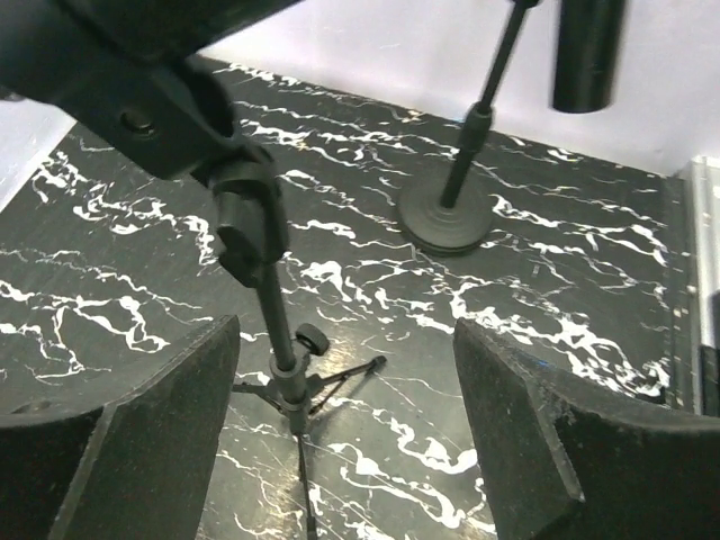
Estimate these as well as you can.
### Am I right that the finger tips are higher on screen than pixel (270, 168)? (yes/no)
No.

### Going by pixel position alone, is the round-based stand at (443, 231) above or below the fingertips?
Above.

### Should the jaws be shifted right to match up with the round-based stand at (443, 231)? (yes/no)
Yes.

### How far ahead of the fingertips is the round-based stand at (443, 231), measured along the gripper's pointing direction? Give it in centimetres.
25.0

